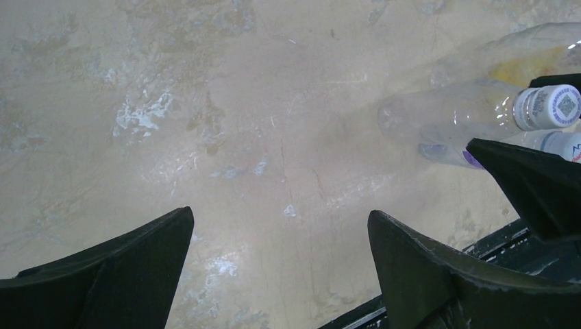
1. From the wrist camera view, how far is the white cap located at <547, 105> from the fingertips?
Something like 7.7 inches.
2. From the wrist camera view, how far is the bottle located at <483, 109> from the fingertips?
Something like 8.2 inches.
